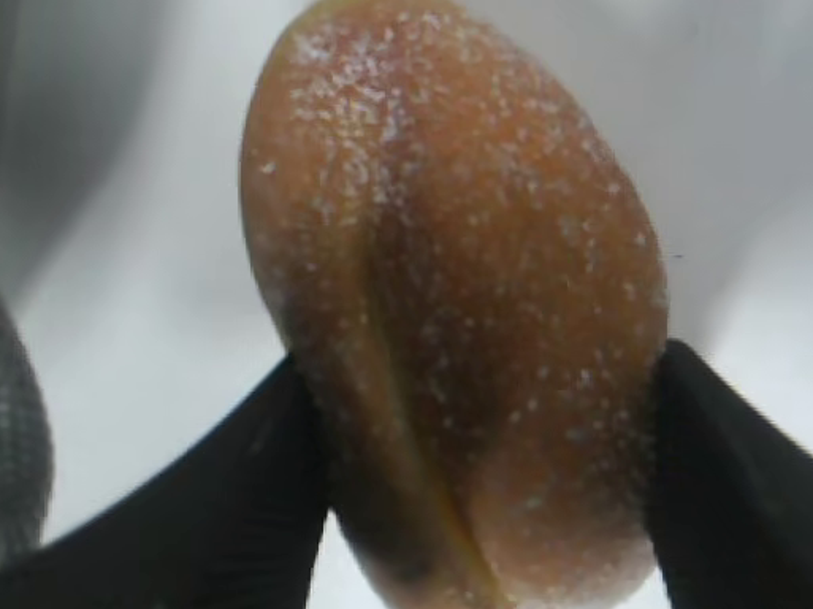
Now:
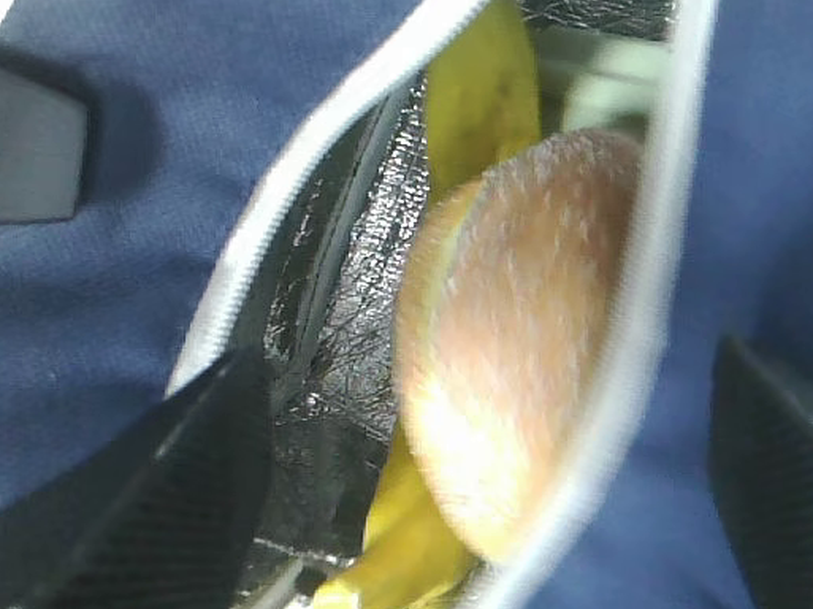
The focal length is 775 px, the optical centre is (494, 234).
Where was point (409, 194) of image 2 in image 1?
out of view
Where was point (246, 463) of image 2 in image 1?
on the gripper
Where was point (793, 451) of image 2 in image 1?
on the gripper
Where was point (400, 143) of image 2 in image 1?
out of view
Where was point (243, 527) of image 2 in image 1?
on the gripper
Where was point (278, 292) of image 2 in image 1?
out of view
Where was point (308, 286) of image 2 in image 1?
out of view
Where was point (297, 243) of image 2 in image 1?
out of view
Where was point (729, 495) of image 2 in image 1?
on the gripper
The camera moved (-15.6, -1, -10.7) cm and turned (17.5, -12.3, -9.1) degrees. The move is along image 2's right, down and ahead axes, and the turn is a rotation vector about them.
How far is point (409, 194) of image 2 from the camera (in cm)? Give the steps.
In image 1: out of view, so can't triangulate
Estimated depth ~ 33.0 cm
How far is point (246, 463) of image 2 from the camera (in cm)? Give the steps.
In image 1: it moves with the camera, so can't triangulate
Estimated depth ~ 10.9 cm
